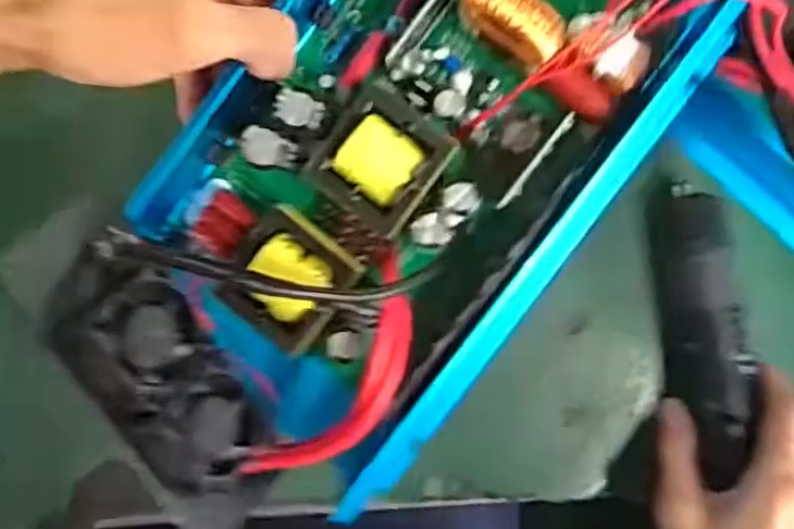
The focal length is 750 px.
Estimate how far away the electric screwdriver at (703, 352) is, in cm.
41.2
